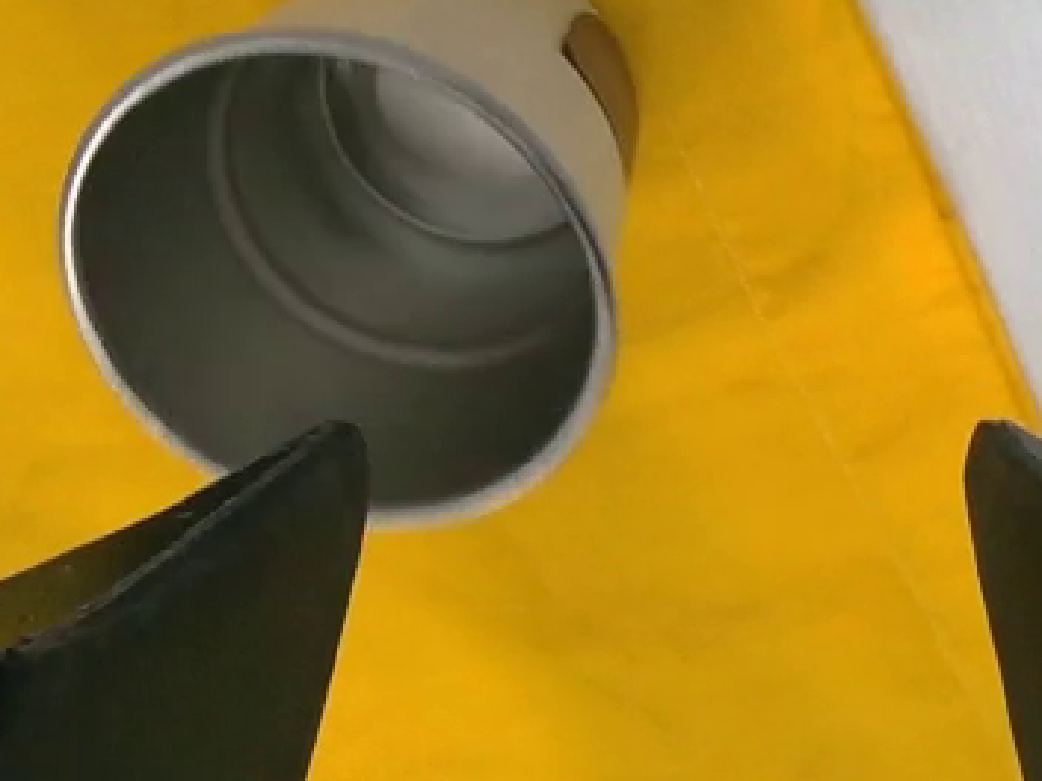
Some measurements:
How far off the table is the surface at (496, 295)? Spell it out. Two centimetres
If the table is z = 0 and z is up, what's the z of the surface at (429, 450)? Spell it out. Seven centimetres
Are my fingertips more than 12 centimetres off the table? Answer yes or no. No
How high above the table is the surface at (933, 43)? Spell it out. Zero centimetres
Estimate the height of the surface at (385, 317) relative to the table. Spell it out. Four centimetres
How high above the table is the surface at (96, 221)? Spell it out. Eight centimetres
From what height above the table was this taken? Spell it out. Twenty-one centimetres
